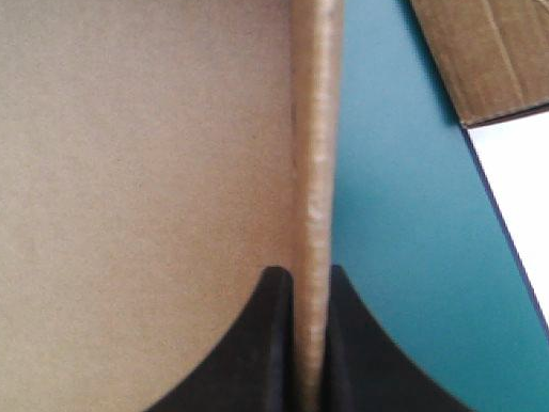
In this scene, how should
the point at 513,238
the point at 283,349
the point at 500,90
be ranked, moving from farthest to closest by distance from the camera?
the point at 513,238 > the point at 500,90 > the point at 283,349

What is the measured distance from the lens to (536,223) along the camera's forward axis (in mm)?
213

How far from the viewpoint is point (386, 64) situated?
20.0 cm

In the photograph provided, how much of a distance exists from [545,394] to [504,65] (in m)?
0.140

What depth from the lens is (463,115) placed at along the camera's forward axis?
199 millimetres

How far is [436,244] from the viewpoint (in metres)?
0.213

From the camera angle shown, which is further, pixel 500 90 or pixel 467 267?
pixel 467 267

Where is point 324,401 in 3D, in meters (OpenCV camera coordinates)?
(0.008, 0.032, 0.089)

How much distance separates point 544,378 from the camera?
0.224 metres

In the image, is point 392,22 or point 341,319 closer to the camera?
point 341,319

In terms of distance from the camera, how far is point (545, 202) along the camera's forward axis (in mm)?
211

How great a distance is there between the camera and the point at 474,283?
21.6cm

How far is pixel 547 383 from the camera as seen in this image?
0.735 ft

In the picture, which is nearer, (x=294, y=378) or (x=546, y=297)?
(x=294, y=378)

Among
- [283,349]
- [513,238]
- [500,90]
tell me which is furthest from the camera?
[513,238]

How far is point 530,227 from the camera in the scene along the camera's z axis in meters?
0.213

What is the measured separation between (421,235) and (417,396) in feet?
0.480

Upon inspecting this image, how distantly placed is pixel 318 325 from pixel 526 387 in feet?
0.563

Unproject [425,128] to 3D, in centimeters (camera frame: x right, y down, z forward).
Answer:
(6.0, -3.1, 20.5)

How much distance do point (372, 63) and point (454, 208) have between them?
67 millimetres

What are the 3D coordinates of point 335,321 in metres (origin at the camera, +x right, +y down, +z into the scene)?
(0.011, 0.020, 0.094)

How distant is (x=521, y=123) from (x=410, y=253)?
0.223 ft
